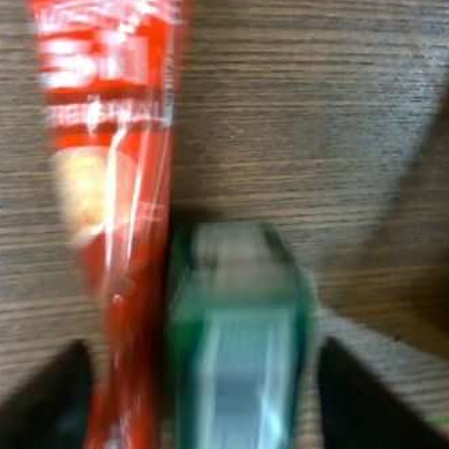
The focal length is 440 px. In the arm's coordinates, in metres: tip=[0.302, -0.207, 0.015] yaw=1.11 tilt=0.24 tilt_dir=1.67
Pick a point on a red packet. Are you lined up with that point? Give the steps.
Red packet: at (108, 6)
Where the gripper would land: (203, 362)
Error right in the picture ≈ -0.016 m
Error up in the picture ≈ 0.070 m
Picture right, in the arm's axes = (cos(yaw), sin(yaw)) = (cos(1.11), sin(1.11)) = (0.445, 0.896)
Picture up, in the arm's axes = (-sin(yaw), cos(yaw)) = (-0.896, 0.445)
Move = error right × picture right + error up × picture up = -0.016 × (0.445, 0.896) + 0.070 × (-0.896, 0.445) = (-0.070, 0.017) m
Target = tip + move = (0.302, -0.207) + (-0.070, 0.017) = (0.232, -0.190) m
Length of the move = √((-0.070)² + 0.017²) = 0.072 m
Lined up (within 0.02 m)? 0.072 ≥ 0.02, so no
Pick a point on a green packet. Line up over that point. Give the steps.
Green packet: at (240, 287)
Where the gripper would land: (203, 362)
Error right in the picture ≈ 0.007 m
Error up in the picture ≈ 0.019 m
Picture right, in the arm's axes = (cos(yaw), sin(yaw)) = (cos(1.11), sin(1.11)) = (0.445, 0.896)
Picture up, in the arm's axes = (-sin(yaw), cos(yaw)) = (-0.896, 0.445)
Move = error right × picture right + error up × picture up = 0.007 × (0.445, 0.896) + 0.019 × (-0.896, 0.445) = (-0.014, 0.015) m
Target = tip + move = (0.302, -0.207) + (-0.014, 0.015) = (0.288, -0.192) m
Length of the move = √((-0.014)² + 0.015²) = 0.021 m
Lined up already (within 0.02 m)? 0.021 ≥ 0.02, so no
